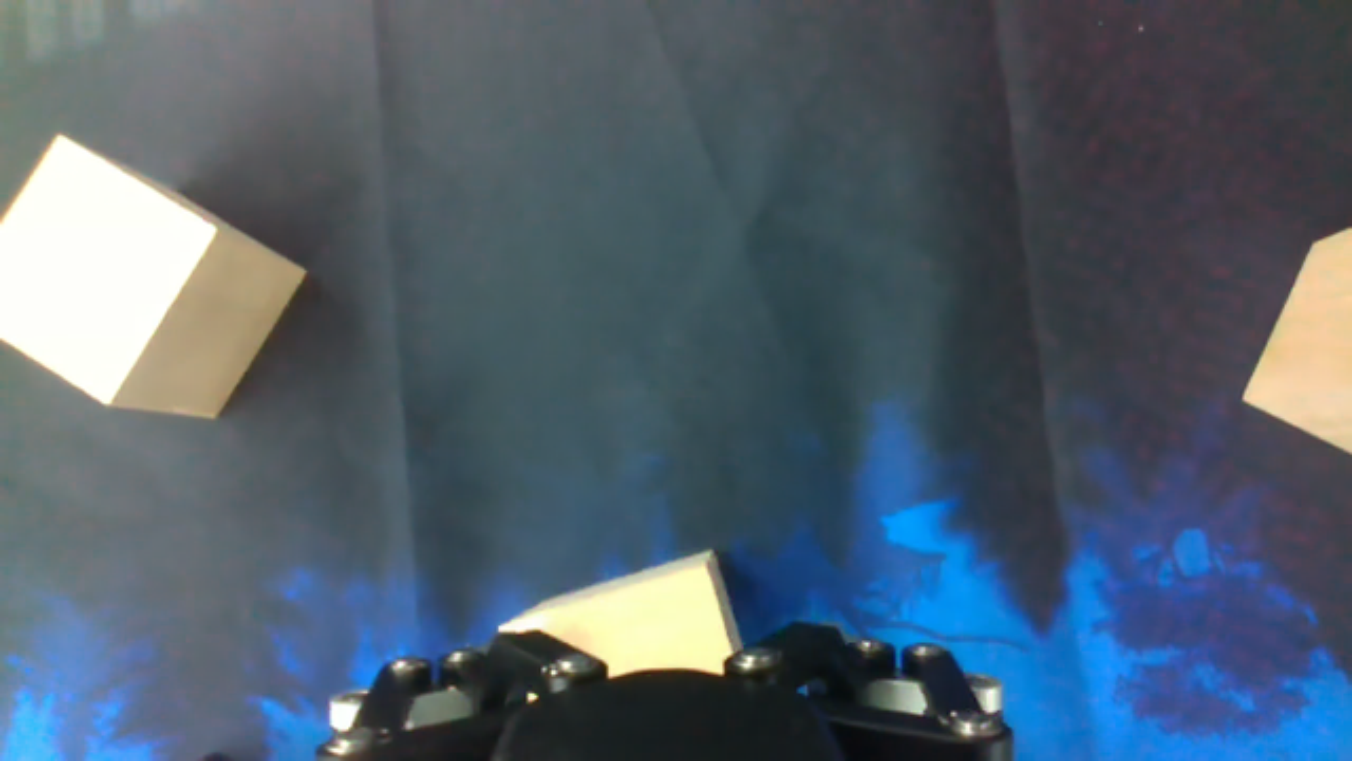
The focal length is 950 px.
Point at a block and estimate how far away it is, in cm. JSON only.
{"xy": [148, 294], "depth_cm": 27.9}
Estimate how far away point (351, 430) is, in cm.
33.0
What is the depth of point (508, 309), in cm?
33.1
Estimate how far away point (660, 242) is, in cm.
33.0
